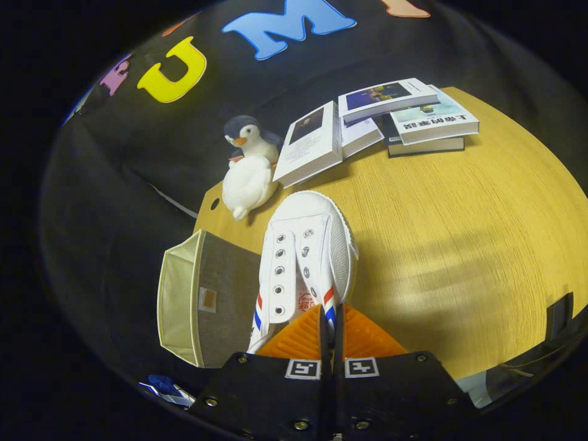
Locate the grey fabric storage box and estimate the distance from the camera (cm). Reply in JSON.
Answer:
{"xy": [222, 294], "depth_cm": 29.4}

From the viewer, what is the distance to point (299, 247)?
16.1 cm

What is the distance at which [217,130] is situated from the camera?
702mm

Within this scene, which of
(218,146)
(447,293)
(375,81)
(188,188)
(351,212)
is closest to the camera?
(447,293)

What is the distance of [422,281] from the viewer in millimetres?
229

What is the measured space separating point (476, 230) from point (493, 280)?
3.69 inches

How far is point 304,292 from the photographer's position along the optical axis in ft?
0.475

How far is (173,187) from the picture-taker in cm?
95.1

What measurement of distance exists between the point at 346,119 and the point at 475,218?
359 mm

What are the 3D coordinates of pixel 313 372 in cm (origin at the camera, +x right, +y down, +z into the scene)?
(0.4, 7.1, 6.0)

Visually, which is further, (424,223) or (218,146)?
(218,146)

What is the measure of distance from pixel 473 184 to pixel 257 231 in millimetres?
486

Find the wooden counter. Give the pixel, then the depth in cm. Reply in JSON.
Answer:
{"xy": [460, 244], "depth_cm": 21.5}

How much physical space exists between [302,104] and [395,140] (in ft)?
1.416

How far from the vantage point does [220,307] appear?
28.0 cm

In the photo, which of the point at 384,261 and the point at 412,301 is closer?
the point at 412,301

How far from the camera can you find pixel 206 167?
2.845 feet

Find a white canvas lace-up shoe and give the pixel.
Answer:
(305, 256)

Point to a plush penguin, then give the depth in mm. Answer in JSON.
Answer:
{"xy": [249, 168], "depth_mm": 487}

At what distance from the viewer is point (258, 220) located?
1.719 feet

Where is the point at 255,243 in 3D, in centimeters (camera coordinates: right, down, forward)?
(-9.6, 6.3, 48.8)
